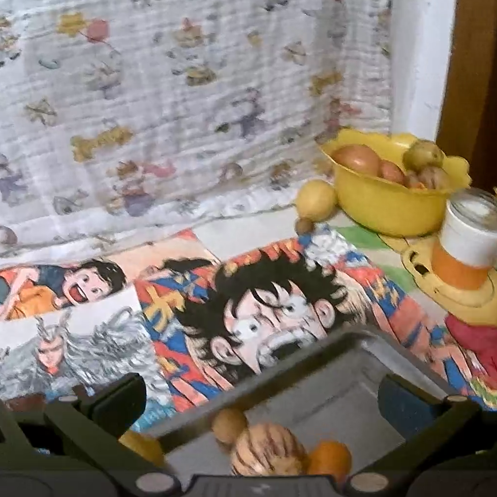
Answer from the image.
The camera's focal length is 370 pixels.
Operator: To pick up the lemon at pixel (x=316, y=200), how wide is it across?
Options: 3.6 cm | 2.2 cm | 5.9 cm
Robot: 5.9 cm
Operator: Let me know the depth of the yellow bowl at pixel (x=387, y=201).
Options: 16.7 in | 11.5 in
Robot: 16.7 in
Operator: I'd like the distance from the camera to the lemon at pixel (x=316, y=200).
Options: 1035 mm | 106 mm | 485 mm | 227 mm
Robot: 485 mm
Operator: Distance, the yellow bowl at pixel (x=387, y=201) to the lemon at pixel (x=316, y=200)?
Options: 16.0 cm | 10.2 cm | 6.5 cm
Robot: 10.2 cm
